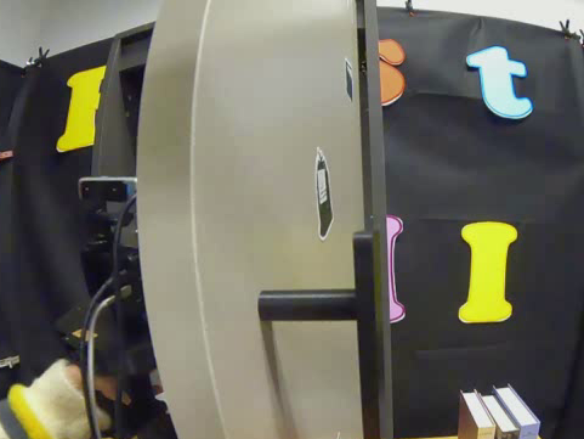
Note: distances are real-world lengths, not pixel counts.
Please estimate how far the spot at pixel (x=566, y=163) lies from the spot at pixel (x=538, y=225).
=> The distance of the spot at pixel (x=566, y=163) from the spot at pixel (x=538, y=225) is about 6.3 cm.
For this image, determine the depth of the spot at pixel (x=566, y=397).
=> The spot at pixel (x=566, y=397) is at a depth of 23.0 cm.
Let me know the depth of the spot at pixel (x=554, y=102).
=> The distance between the lens and the spot at pixel (x=554, y=102) is 24.9 cm.
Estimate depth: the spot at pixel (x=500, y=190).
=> The spot at pixel (x=500, y=190) is at a depth of 25.5 cm.
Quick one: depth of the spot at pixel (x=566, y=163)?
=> The camera depth at the spot at pixel (x=566, y=163) is 24.4 cm.
